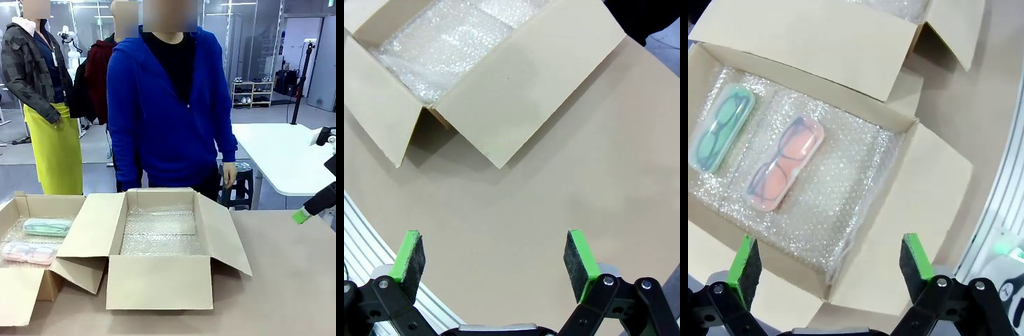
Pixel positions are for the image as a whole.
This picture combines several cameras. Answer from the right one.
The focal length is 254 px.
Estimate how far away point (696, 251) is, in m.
0.345
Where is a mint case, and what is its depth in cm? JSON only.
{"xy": [722, 129], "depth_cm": 42.4}
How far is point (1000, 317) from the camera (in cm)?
6.5
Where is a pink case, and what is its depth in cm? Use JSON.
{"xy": [785, 163], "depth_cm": 40.9}
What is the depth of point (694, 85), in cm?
41.9
